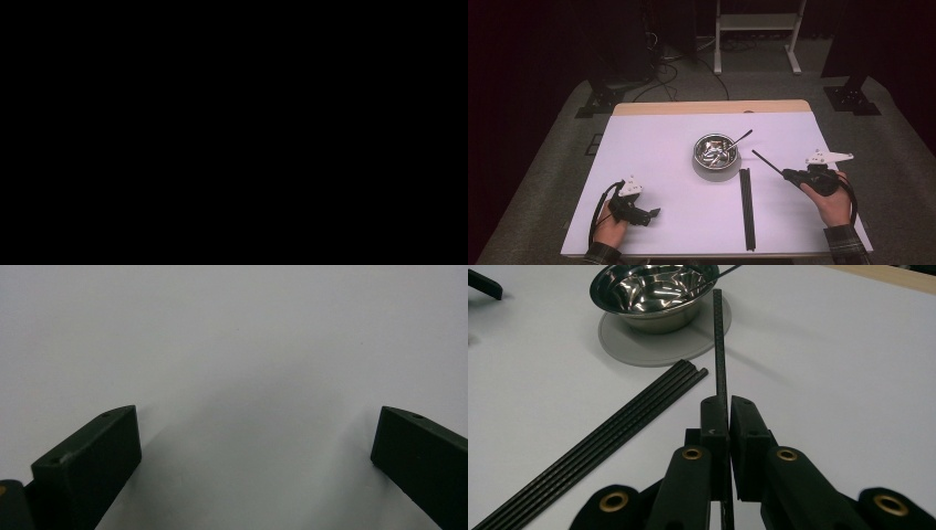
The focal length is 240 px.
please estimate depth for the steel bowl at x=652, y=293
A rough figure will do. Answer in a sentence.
Its depth is about 30 centimeters.

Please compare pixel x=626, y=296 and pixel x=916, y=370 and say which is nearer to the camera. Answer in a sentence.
That's pixel x=916, y=370.

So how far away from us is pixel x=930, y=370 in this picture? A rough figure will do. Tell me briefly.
Looks like 22 centimeters.

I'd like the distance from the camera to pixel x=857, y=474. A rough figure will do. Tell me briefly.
About 17 centimeters from the camera.

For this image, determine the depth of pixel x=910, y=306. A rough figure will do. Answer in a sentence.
The depth is 27 centimeters.

